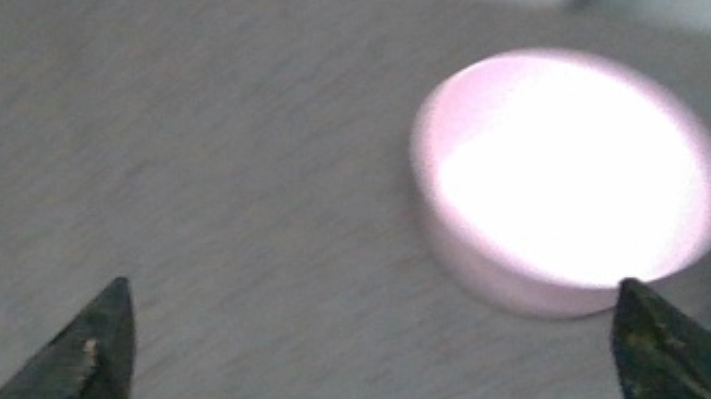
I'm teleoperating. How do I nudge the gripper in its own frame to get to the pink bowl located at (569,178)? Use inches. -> 4.8 to the right, 6.3 down, 10.0 forward
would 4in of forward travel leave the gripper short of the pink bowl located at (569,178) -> Yep
